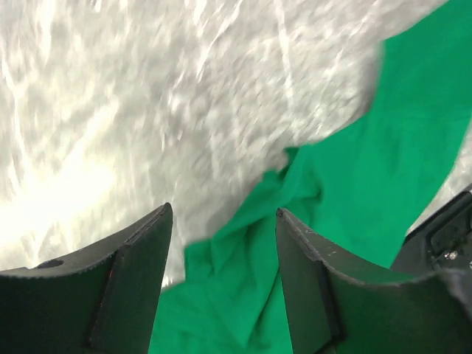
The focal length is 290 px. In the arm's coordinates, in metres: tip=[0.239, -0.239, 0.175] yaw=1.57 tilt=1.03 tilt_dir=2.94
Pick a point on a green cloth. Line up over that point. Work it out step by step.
Green cloth: pixel (359, 186)
Going straight down, the gripper lands at: (180, 212)
Offset right in the picture ~ 0.210 m
Offset up in the picture ~ 0.033 m
Picture right, in the arm's axes = (cos(yaw), sin(yaw)) = (cos(1.57), sin(1.57)) = (0.001, 1.000)
Picture up, in the arm's axes = (-sin(yaw), cos(yaw)) = (-1.000, 0.001)
Move = offset right * picture right + offset up * picture up = 0.210 * (0.001, 1.000) + 0.033 * (-1.000, 0.001) = (-0.033, 0.210) m
Goal = tip + move = (0.239, -0.239) + (-0.033, 0.210) = (0.206, -0.029) m
Distance to move = sqrt((-0.033)**2 + 0.210**2) = 0.213 m
Lined up to begin with (within 0.02 m)? 0.213 >= 0.02, so no
